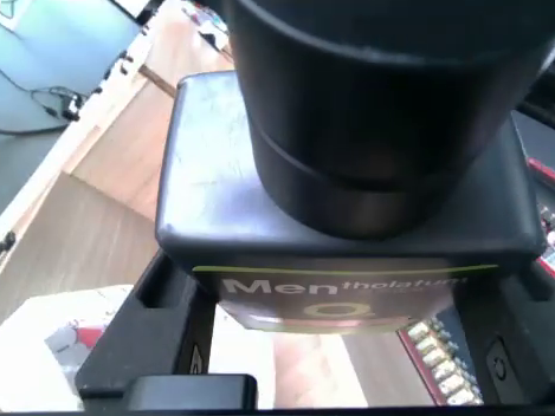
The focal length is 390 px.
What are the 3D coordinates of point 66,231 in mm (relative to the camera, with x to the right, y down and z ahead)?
(-345, 38, 629)

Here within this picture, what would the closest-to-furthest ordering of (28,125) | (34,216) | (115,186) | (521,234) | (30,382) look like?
(521,234) < (30,382) < (34,216) < (115,186) < (28,125)

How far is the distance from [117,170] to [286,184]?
0.78 metres

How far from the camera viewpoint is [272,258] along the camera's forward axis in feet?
0.23

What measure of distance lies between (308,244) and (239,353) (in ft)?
1.77

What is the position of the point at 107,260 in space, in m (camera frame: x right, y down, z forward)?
(-0.288, 0.089, 0.647)

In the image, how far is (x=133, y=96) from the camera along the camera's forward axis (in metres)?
0.70

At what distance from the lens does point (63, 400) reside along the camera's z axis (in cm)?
37.0

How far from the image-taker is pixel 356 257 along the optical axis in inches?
2.66

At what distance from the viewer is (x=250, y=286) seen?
0.09m

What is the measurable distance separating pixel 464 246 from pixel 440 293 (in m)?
0.02

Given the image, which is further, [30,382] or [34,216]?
[34,216]

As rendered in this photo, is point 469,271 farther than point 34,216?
No

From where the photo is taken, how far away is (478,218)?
0.223 ft

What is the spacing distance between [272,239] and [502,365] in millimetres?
57

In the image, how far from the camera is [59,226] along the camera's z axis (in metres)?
0.62

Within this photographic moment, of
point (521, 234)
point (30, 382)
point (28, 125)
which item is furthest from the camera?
point (28, 125)

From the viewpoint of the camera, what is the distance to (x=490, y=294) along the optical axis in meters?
0.08

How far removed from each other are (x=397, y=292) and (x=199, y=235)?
47 mm

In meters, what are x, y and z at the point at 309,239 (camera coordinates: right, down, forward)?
(0.006, 0.006, 0.068)

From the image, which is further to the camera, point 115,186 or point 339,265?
point 115,186

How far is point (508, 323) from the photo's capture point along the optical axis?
7.6cm

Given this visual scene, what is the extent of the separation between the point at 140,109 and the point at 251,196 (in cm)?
71.6
